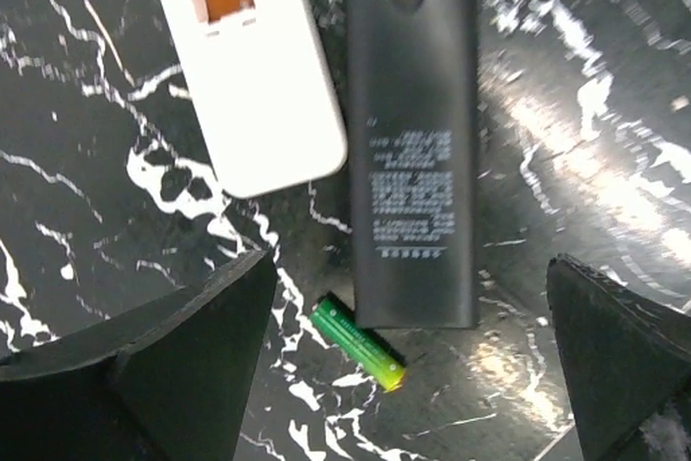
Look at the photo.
Q: Seen from the camera, does reaching the white remote at (231, 19) from its left put the hand between the black remote at (412, 127) and the white remote at (231, 19)?
Options: yes | no
A: no
Q: If the white remote at (231, 19) were slid sideways to the farther side edge of the photo, which edge would it reach, left or right?
Options: right | left
A: right
Q: Reading the image from its top edge downward, does the loose green battery at (358, 343) come after the black remote at (412, 127)?
Options: no | yes
A: yes
Q: After turning the picture upside down, would the black remote at (412, 127) end up nearer the bottom edge than the loose green battery at (358, 343)?
Options: yes | no
A: yes
